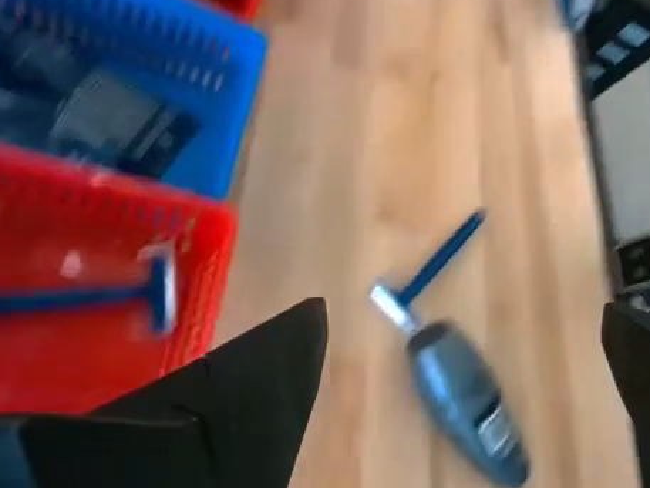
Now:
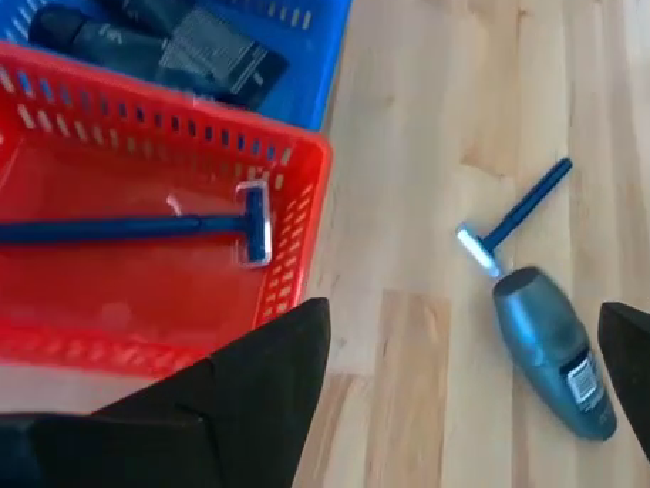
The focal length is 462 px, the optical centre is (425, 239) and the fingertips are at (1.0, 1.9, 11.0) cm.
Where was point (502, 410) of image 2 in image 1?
[420, 466]
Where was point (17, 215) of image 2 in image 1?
out of view
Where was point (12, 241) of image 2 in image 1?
out of view
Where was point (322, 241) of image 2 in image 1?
[229, 307]
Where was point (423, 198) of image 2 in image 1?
[336, 257]
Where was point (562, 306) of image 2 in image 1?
[475, 359]
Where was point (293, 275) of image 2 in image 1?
[198, 342]
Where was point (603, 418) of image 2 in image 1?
[518, 465]
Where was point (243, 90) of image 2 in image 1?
[147, 154]
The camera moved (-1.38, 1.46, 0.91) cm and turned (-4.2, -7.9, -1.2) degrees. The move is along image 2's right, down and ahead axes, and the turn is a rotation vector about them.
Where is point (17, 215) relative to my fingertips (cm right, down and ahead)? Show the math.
In image 1: out of view, so can't triangulate
Estimated depth ≈ 20.6 cm
Right of the camera ≈ -18.4 cm
Down from the camera ≈ -1.1 cm
From the fingertips = (right, down, depth) − fingertips = (-18.4, -1.1, 20.6) − (1.0, 1.9, 11.0) = (-19.4, -3.0, 9.6) cm
Would closing now pinch that exact spot? no
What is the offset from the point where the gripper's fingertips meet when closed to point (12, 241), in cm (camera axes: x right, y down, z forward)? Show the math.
In image 1: out of view, so can't triangulate
Estimated depth ≈ 19.6 cm
Right of the camera ≈ -17.8 cm
Down from the camera ≈ 0.1 cm
From the fingertips = (right, down, depth) − fingertips = (-17.8, 0.1, 19.6) − (1.0, 1.9, 11.0) = (-18.8, -1.8, 8.6) cm
Would closing now pinch that exact spot? no
